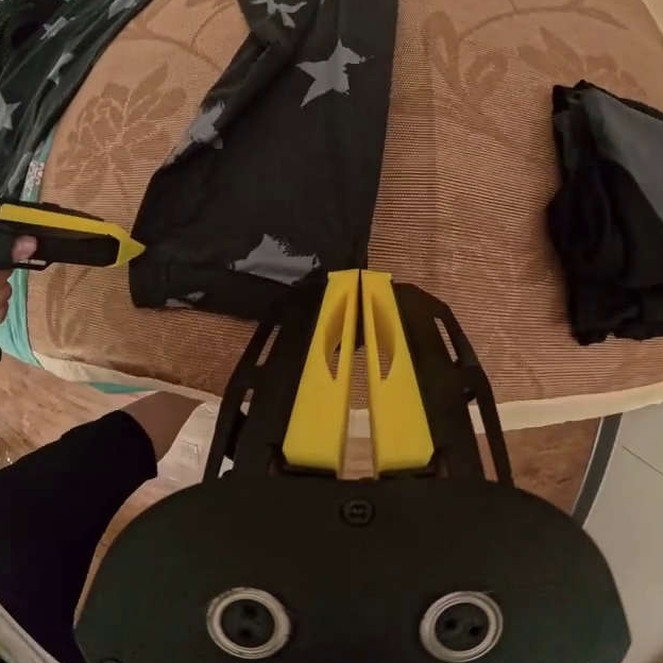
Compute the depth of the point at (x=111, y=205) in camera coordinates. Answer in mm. 240 millimeters
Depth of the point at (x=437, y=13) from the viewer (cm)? 16.7 centimeters
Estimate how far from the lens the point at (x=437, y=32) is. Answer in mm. 172 millimeters
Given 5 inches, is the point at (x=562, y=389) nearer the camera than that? no
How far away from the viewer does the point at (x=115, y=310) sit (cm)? 24.9 centimeters
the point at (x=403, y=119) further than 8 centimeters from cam yes
